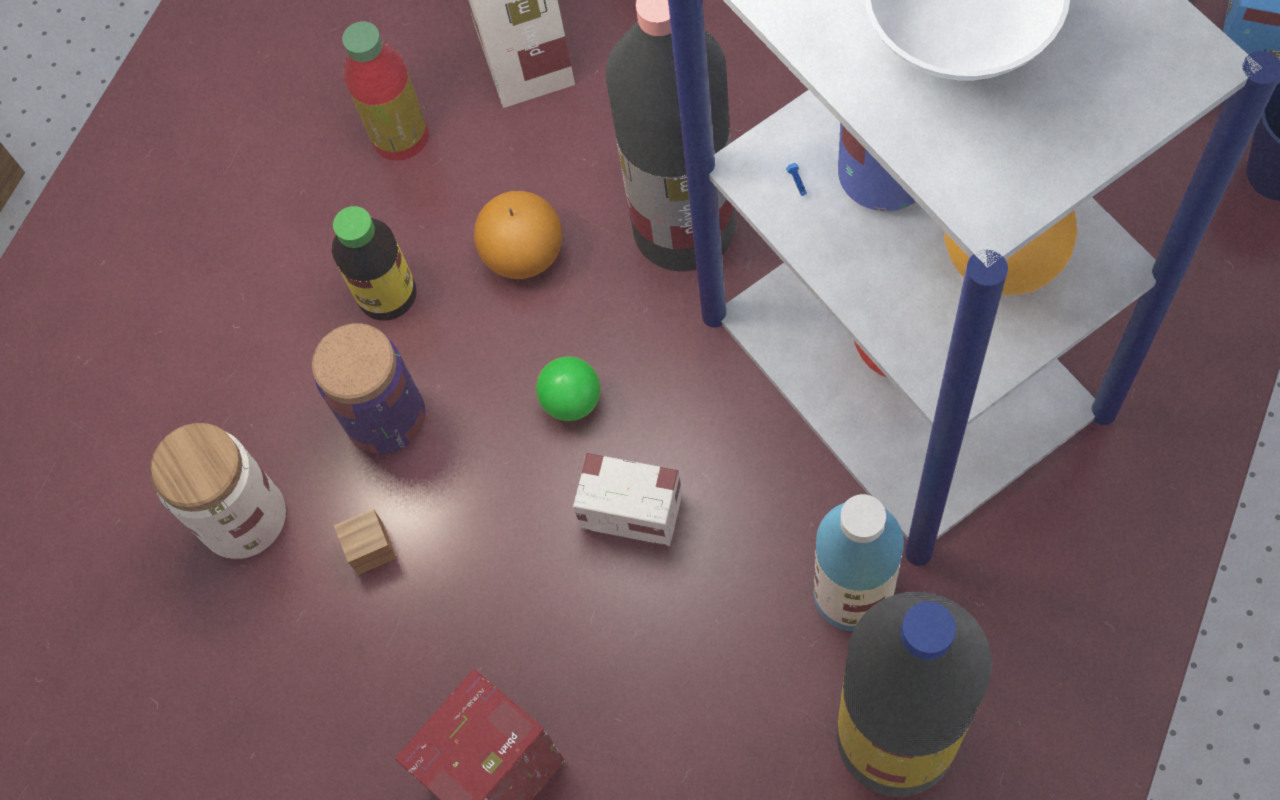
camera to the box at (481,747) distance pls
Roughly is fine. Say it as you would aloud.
One hundred thirteen centimetres.
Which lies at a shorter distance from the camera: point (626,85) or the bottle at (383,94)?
Point (626,85).
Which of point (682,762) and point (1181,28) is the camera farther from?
Point (682,762).
